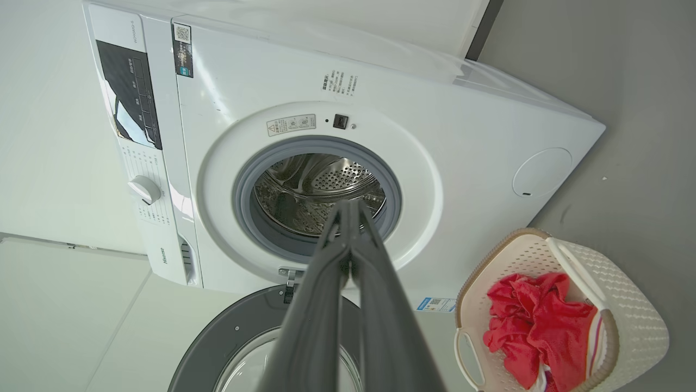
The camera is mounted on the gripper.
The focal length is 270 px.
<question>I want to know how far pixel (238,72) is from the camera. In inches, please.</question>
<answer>14.7in</answer>
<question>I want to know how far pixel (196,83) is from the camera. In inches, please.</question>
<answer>15.2in</answer>
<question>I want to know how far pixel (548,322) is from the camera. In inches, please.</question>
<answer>17.6in</answer>
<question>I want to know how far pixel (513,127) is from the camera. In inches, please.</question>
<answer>17.3in</answer>
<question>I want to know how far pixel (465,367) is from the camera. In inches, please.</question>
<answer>19.9in</answer>
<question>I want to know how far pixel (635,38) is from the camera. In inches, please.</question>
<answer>17.4in</answer>
